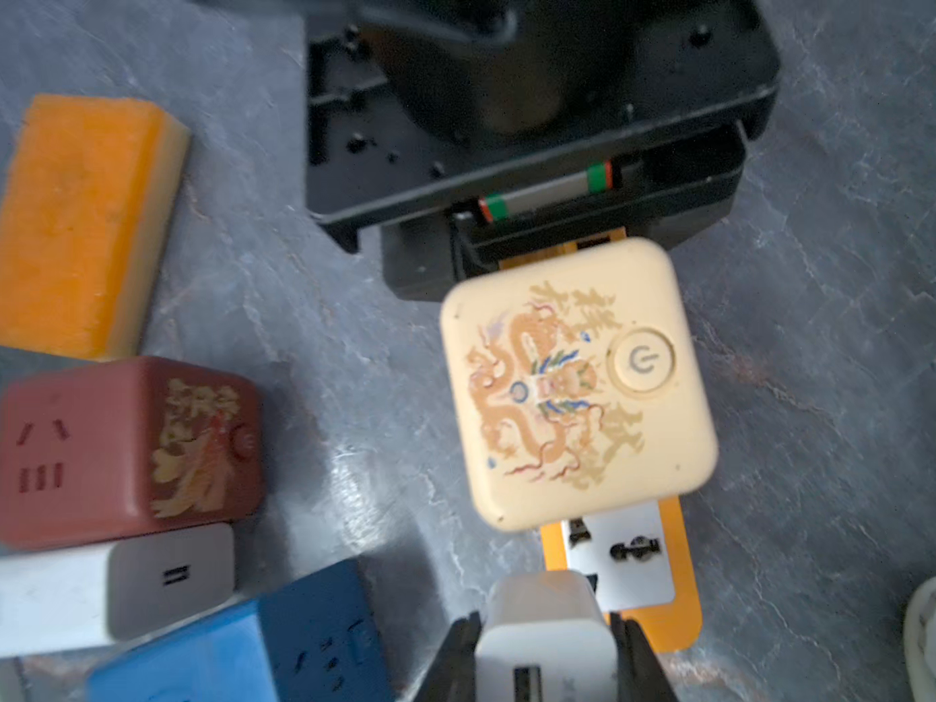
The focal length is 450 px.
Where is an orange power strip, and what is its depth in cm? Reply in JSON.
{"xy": [687, 609], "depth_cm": 14.8}
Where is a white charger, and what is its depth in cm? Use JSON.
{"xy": [99, 594], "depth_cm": 14.6}
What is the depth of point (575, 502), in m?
0.096
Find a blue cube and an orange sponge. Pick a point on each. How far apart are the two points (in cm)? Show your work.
Blue cube: pixel (239, 699), depth ≈ 13.4 cm
Orange sponge: pixel (79, 225), depth ≈ 20.3 cm
Gap across the image ≈ 19.5 cm
Depth gap = 20.3 - 13.4 = 6.9 cm
Straight-line distance = sqrt(gap across the image^2 + depth gap^2) = sqrt(19.5^2 + 6.9^2) = 20.7 cm
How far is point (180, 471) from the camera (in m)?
0.158
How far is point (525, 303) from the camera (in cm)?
9.8
